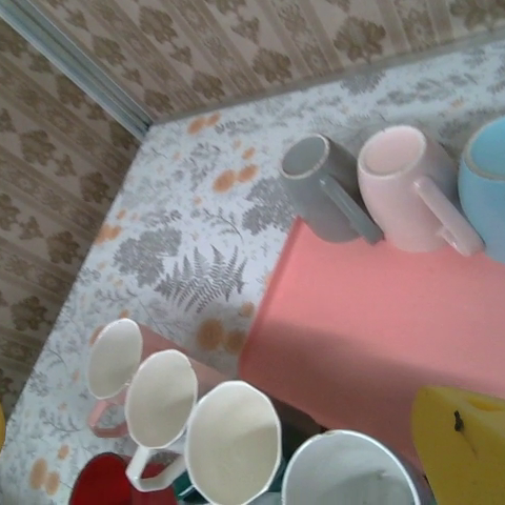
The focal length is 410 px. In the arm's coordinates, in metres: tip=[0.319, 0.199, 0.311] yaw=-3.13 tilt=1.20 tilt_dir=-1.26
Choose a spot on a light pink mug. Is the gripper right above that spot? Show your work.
Light pink mug: at (404, 174)
Where the gripper would land: below the image
Gap right in the image ~ 0.053 m
Gap up in the image ~ 0.206 m
Image right, in the arm's axes = (cos(yaw), sin(yaw)) = (cos(-3.13), sin(-3.13)) = (-1.000, -0.012)
Image up, in the arm's axes = (-sin(yaw), cos(yaw)) = (0.012, -1.000)
Move = gap right * image right + gap up * image up = 0.053 * (-1.000, -0.012) + 0.206 * (0.012, -1.000) = (-0.051, -0.207) m
Target = tip + move = (0.319, 0.199) + (-0.051, -0.207) = (0.268, -0.008) m
Distance to move = sqrt((-0.051)**2 + (-0.207)**2) = 0.213 m
Lined up (within 0.02 m)? 0.213 >= 0.02, so no
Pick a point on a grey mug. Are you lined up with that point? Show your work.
Grey mug: at (325, 184)
Where the gripper would land: below the image
Gap right in the image ~ -0.009 m
Gap up in the image ~ 0.245 m
Image right, in the arm's axes = (cos(yaw), sin(yaw)) = (cos(-3.13), sin(-3.13)) = (-1.000, -0.012)
Image up, in the arm's axes = (-sin(yaw), cos(yaw)) = (0.012, -1.000)
Move = gap right * image right + gap up * image up = -0.009 * (-1.000, -0.012) + 0.245 * (0.012, -1.000) = (0.012, -0.245) m
Target = tip + move = (0.319, 0.199) + (0.012, -0.245) = (0.331, -0.046) m
Distance to move = sqrt(0.012**2 + (-0.245)**2) = 0.245 m
Lined up (within 0.02 m)? 0.245 >= 0.02, so no
